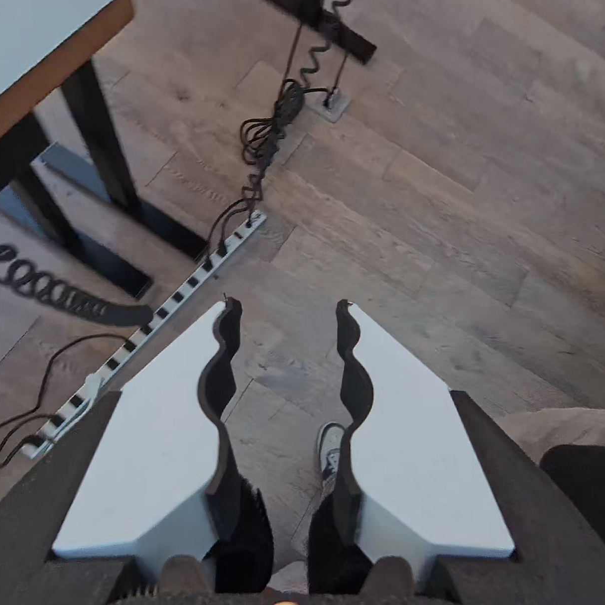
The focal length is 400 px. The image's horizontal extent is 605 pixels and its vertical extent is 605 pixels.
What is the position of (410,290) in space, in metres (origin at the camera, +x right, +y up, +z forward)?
(0.351, 0.024, 1.328)

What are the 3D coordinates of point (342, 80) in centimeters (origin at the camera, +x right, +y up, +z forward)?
(14.7, 79.3, 159.4)

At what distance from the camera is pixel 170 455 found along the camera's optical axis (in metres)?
0.074

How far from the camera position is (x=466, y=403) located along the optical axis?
0.295ft

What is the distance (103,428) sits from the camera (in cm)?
8.0

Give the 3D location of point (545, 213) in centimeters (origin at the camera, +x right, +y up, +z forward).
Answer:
(89.1, 30.6, 154.4)

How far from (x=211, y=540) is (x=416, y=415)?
49 millimetres

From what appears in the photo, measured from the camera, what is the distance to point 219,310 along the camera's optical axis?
4.97 inches

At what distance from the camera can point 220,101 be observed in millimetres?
1462

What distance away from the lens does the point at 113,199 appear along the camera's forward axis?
47.32 inches

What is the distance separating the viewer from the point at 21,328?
3.499 feet

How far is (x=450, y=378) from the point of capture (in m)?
1.239

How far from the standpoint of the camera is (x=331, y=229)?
135.8 cm
